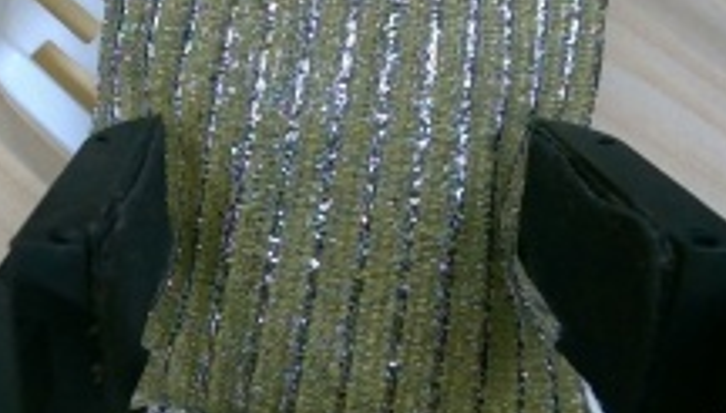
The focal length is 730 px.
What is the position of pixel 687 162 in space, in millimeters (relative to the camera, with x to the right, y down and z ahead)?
(72, -10, 171)

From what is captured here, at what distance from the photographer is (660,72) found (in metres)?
0.175

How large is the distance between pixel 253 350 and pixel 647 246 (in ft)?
0.193

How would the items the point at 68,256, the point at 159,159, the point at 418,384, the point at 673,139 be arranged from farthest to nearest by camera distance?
the point at 673,139, the point at 418,384, the point at 159,159, the point at 68,256

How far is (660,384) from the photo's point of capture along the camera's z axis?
0.077 meters

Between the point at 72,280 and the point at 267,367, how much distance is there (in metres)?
0.048

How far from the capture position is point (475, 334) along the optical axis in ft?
0.338

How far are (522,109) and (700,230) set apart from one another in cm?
4.6

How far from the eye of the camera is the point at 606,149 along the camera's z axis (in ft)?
0.295

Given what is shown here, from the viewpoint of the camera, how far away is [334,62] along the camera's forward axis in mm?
114

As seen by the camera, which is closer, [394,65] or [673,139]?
[394,65]

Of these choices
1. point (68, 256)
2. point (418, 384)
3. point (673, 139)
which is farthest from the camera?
point (673, 139)

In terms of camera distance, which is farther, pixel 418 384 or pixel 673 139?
pixel 673 139

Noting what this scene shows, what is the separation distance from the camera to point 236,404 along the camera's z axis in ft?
0.359

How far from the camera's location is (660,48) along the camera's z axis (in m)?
0.177

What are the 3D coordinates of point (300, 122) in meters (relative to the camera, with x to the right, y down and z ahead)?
(-0.010, -0.013, 0.113)

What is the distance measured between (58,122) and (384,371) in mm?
71

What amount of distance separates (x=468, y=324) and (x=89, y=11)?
9.1cm

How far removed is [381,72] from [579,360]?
52 millimetres

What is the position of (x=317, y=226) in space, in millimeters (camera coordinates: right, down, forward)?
(-7, 3, 112)

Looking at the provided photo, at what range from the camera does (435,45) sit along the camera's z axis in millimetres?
117

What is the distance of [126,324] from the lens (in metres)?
0.076

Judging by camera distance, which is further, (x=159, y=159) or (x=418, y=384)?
(x=418, y=384)
